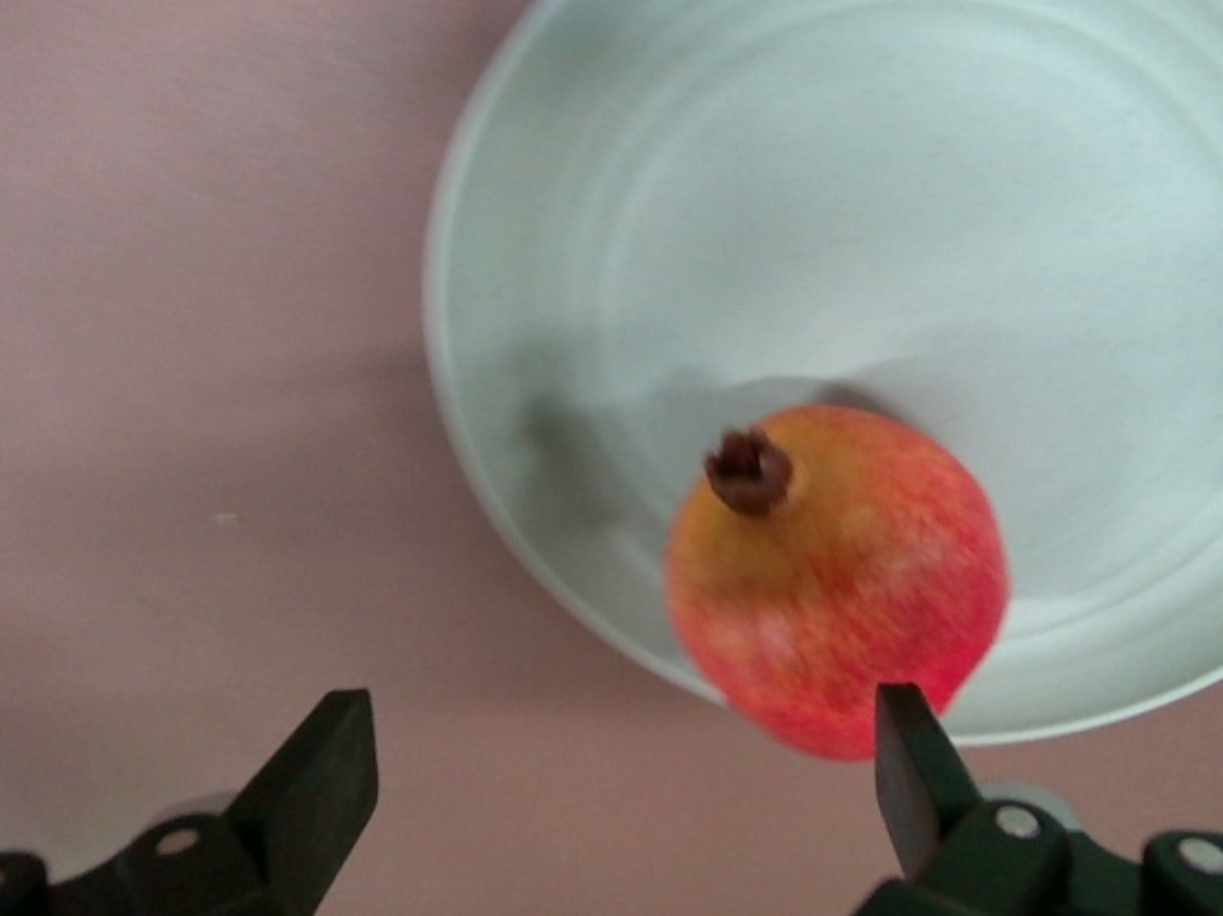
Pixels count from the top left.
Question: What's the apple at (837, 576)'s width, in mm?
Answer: around 72 millimetres

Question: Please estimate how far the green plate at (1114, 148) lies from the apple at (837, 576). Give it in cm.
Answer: around 10.8 centimetres

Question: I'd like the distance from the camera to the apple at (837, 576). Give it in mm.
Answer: around 178 millimetres

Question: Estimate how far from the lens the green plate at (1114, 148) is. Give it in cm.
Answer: around 18.0 centimetres

